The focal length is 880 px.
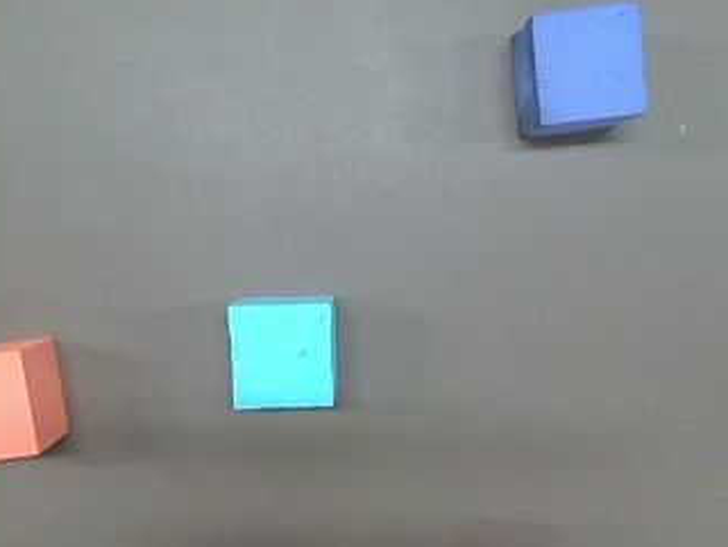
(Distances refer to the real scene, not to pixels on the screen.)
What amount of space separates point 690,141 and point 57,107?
38.6 centimetres

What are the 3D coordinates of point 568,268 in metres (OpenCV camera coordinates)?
(0.127, -0.002, 0.557)

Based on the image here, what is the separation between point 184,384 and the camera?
55.5 cm

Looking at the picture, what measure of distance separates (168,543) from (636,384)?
32.1cm

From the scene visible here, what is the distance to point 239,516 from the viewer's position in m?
0.560

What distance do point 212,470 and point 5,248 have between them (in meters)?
0.191

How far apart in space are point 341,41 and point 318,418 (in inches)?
9.10

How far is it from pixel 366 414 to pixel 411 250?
10.7cm

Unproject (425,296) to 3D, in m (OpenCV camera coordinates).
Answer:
(0.038, 0.015, 0.556)

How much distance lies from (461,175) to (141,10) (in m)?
0.216

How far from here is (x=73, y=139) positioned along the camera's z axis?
54.7cm

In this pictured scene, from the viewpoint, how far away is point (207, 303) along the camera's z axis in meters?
0.553

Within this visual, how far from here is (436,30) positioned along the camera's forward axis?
549 mm

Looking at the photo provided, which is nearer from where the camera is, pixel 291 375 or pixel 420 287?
pixel 291 375

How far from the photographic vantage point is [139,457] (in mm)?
557

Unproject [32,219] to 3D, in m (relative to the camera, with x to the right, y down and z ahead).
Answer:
(-0.206, -0.033, 0.548)

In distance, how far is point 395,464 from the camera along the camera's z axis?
56.1cm

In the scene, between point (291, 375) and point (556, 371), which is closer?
point (291, 375)

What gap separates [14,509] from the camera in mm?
556

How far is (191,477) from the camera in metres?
0.558

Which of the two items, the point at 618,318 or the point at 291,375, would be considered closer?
the point at 291,375
